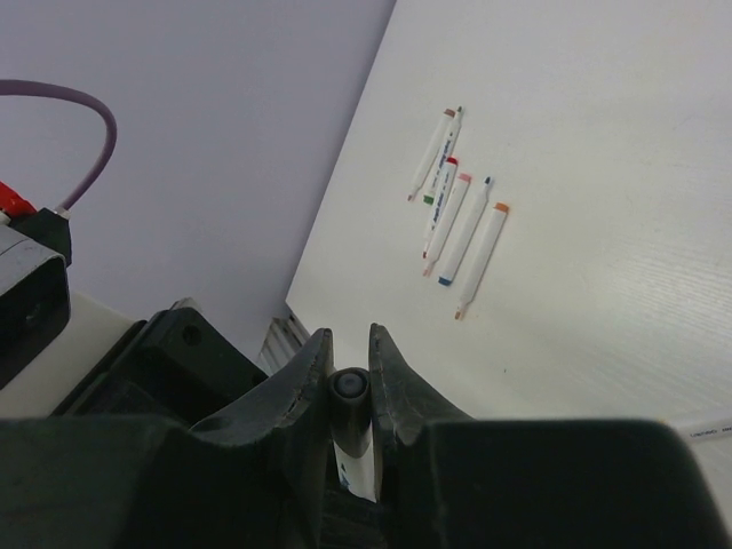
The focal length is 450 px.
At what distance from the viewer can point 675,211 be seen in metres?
0.278

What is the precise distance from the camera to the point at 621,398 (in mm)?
277

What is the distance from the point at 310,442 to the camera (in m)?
0.084

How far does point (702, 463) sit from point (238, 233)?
0.675m

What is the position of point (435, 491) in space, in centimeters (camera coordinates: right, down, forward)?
(0.5, 1.6, 3.3)

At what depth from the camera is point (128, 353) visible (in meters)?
0.166

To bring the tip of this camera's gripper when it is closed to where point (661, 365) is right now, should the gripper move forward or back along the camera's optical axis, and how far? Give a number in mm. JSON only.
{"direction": "forward", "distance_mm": 113}

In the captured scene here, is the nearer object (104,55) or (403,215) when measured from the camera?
(403,215)

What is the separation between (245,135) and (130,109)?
6.40 inches

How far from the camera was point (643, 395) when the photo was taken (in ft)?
0.874

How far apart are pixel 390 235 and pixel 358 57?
36.6cm

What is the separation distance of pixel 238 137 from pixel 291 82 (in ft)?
0.398

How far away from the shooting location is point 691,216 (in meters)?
0.269

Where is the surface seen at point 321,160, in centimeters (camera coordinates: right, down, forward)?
(-7.9, -20.1, 77.6)

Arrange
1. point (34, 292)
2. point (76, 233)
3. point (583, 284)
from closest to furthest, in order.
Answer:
point (34, 292) < point (583, 284) < point (76, 233)

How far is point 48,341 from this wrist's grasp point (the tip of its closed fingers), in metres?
0.116

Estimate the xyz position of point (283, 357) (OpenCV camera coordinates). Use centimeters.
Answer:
(-13.9, 13.1, 74.1)

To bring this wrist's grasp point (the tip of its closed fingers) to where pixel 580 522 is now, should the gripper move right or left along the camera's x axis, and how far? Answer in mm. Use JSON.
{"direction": "right", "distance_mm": 19}

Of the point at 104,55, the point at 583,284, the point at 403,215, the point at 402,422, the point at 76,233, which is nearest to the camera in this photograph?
the point at 402,422

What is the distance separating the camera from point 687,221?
0.270m

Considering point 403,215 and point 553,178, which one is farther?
point 403,215

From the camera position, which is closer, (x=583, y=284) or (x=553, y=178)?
(x=583, y=284)

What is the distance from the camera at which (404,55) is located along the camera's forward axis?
0.658 meters

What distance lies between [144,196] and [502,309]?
0.560 metres

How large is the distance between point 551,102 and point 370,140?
337mm

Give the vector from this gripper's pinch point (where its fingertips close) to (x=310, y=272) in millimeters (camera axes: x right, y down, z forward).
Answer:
(-90, -27, 600)

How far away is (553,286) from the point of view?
0.341 meters
